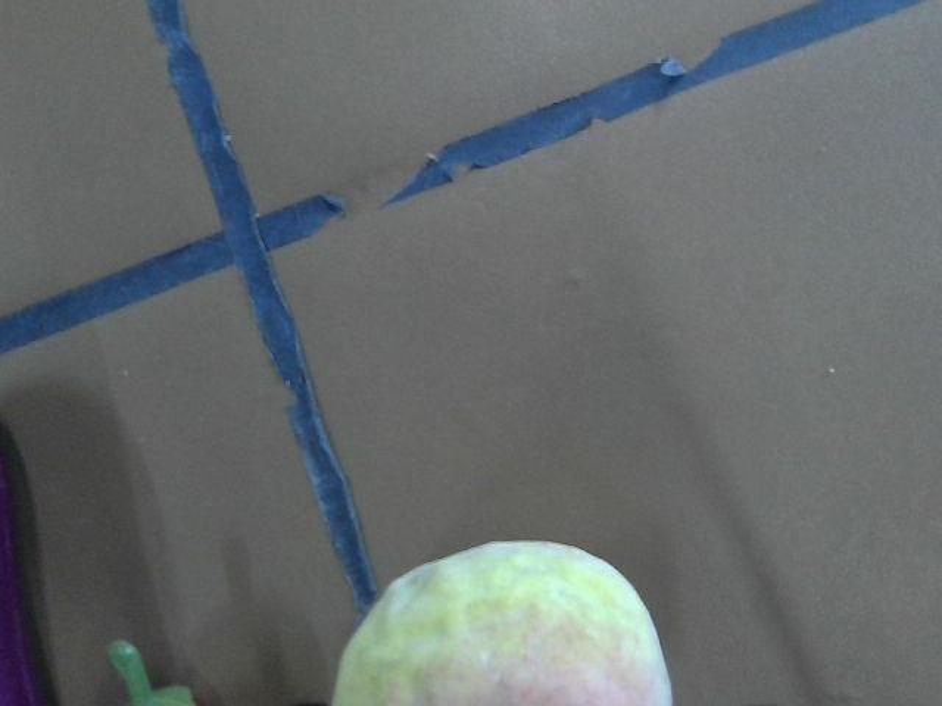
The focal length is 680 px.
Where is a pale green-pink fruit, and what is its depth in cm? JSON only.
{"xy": [502, 624], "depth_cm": 13.7}
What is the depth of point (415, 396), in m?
0.184
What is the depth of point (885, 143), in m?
0.177
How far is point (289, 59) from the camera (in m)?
0.191
